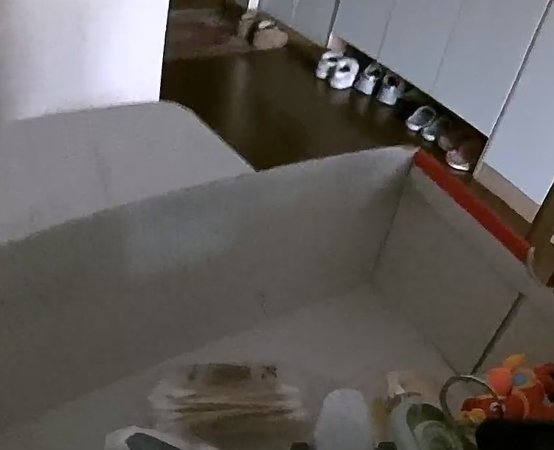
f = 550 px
point (263, 110) or point (297, 64) nearer camera: point (263, 110)
distance camera to point (155, 322): 0.28 metres
range to point (270, 372): 0.26 metres
camera distance point (217, 71) minus point (521, 111): 0.61 metres
3D dist point (196, 428) to point (521, 111): 1.88 metres
point (196, 428) camera depth: 0.24 metres
